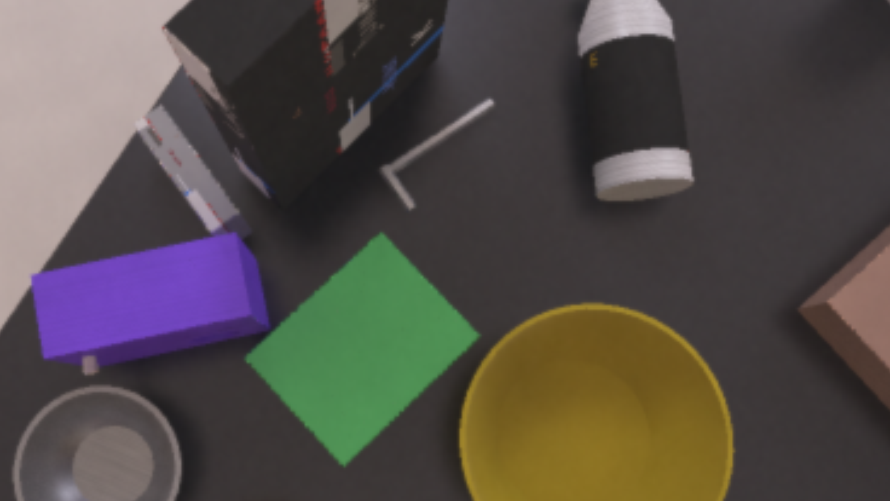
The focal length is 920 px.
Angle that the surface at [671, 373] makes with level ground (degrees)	67
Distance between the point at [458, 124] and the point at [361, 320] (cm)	12.5
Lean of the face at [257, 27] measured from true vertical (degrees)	90
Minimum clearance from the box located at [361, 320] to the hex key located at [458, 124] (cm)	2.2
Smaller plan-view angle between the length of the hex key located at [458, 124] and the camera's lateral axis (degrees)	35
